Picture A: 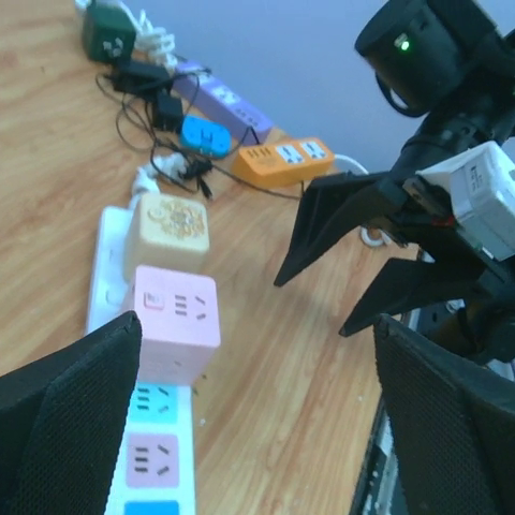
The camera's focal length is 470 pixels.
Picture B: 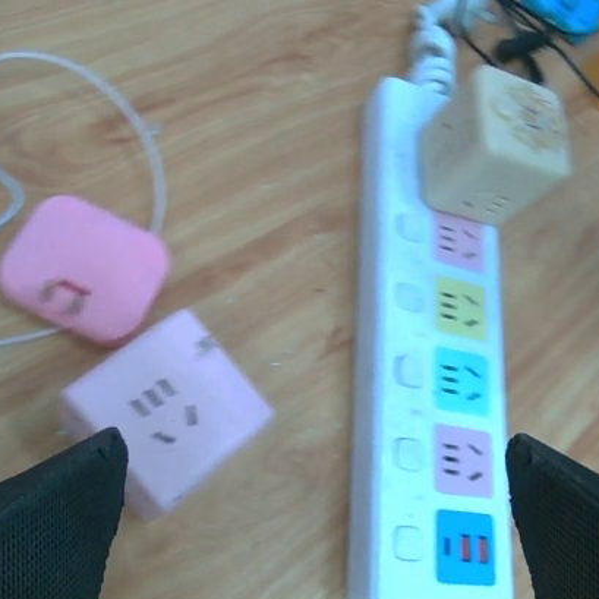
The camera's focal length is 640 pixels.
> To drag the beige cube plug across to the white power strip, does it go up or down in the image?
Down
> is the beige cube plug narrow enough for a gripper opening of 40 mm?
No
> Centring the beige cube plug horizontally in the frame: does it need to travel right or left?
Left
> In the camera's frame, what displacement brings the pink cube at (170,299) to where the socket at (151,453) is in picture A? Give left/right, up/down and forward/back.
10 mm left / 100 mm down / 12 mm back
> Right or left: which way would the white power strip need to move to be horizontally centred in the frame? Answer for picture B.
Left
